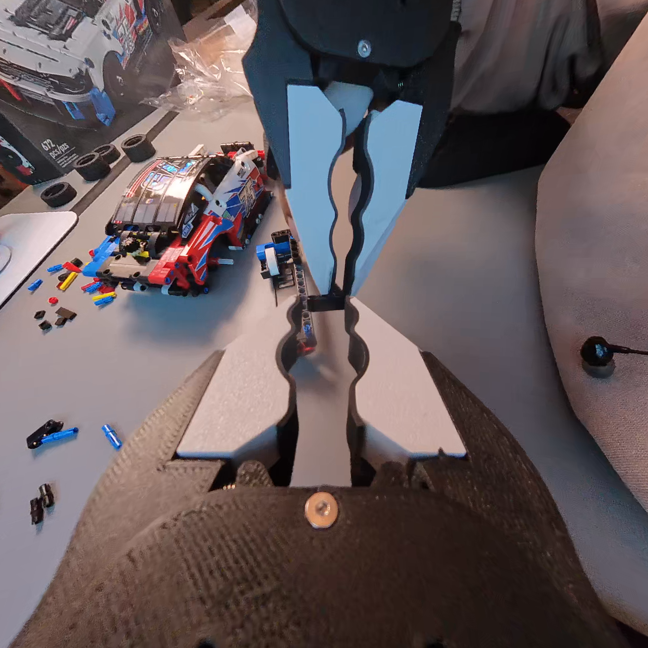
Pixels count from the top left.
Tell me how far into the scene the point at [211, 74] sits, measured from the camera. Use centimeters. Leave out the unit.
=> 45.1
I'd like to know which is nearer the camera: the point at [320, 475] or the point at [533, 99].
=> point at [320, 475]
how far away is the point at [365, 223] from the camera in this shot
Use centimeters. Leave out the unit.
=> 14.3
